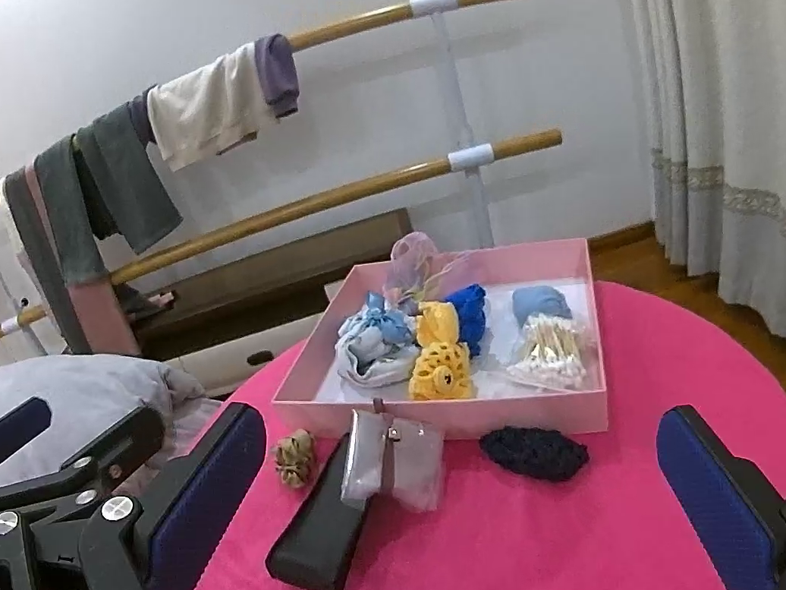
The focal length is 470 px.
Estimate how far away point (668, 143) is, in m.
1.479
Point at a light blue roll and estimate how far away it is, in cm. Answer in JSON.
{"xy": [540, 303], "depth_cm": 45.0}
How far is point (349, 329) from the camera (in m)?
0.434
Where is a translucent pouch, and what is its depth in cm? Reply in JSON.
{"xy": [396, 466], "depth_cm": 31.6}
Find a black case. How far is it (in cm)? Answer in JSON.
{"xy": [320, 527], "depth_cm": 28.5}
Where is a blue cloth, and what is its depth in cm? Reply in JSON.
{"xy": [472, 310], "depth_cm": 44.4}
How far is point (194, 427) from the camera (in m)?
0.724
